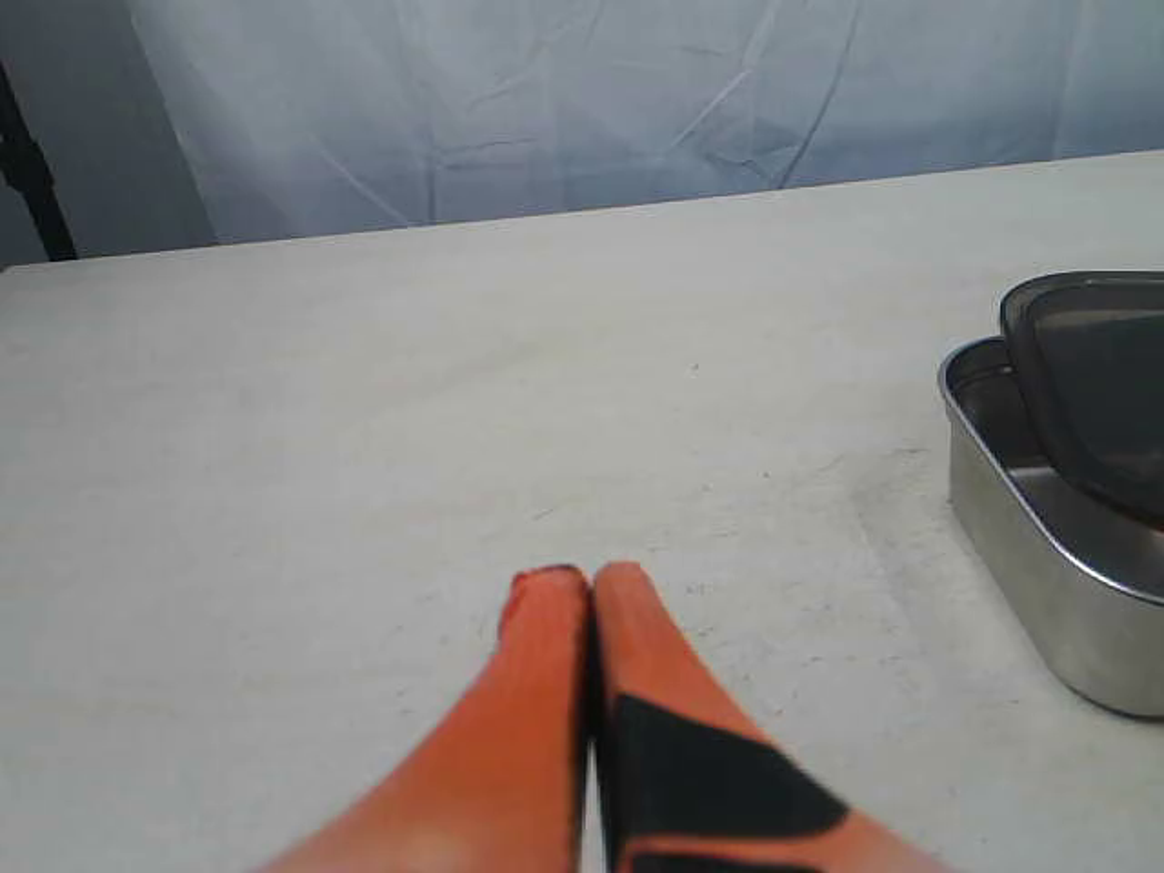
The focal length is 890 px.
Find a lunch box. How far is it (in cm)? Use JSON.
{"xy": [1046, 546], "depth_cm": 27.2}
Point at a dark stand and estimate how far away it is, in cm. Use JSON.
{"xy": [28, 173], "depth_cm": 67.7}
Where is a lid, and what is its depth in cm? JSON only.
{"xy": [1103, 375], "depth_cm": 31.9}
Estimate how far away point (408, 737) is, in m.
0.305
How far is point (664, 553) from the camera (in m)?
0.364
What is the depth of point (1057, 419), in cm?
30.2
